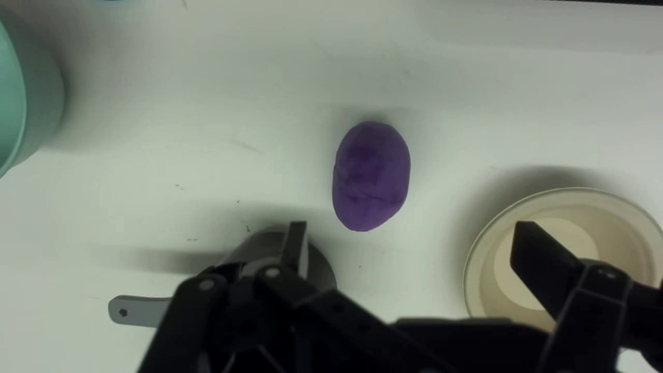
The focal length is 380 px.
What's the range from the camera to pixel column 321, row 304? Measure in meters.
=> 0.093
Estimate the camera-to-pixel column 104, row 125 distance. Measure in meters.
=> 0.352
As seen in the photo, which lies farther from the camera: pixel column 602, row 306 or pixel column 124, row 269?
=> pixel column 124, row 269
